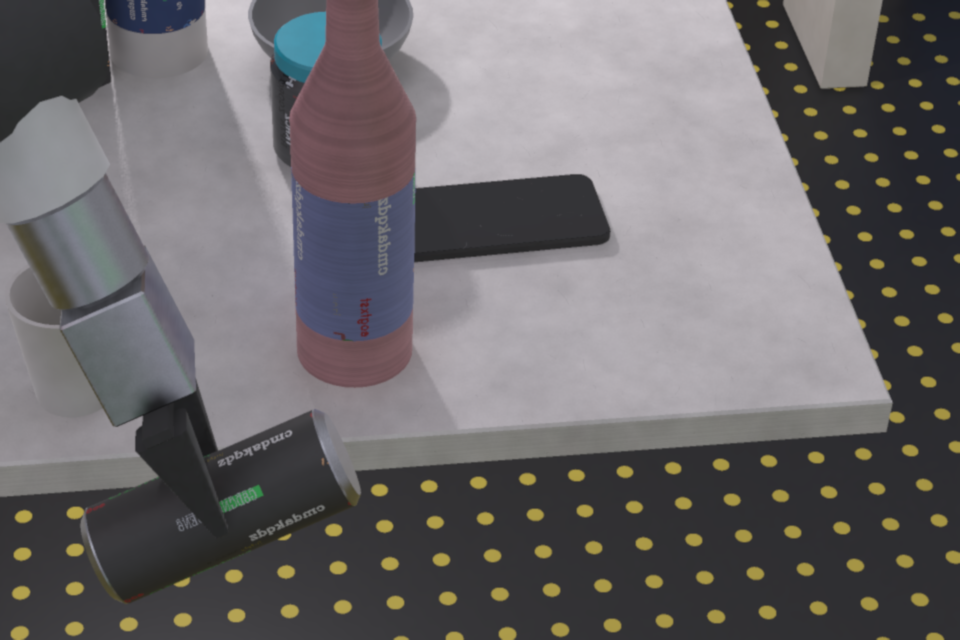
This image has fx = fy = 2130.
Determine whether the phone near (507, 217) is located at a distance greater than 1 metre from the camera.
yep
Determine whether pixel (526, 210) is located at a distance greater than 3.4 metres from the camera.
nope
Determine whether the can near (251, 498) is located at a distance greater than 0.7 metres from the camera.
yep
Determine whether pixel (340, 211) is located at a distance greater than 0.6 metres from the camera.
yep
